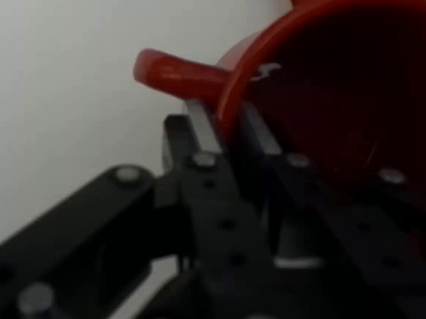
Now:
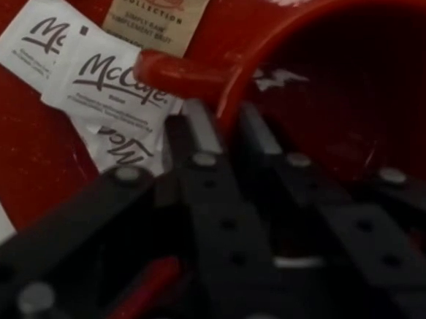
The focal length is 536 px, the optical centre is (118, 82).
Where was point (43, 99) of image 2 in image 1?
out of view
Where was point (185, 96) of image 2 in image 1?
moved
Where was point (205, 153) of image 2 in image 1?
on the gripper
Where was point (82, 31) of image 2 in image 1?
out of view
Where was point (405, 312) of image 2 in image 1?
on the gripper
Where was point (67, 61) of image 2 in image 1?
out of view
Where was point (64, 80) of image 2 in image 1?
out of view
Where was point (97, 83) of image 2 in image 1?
out of view
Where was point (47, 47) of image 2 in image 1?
out of view
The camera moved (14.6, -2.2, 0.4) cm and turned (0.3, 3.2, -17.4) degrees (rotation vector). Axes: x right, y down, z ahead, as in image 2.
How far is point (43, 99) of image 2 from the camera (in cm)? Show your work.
Match in image 1: out of view, so can't triangulate
Depth by eye ~ 25.1 cm
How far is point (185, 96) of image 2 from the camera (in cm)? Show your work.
Match in image 1: it moved, so can't triangulate
Depth by eye ~ 17.4 cm
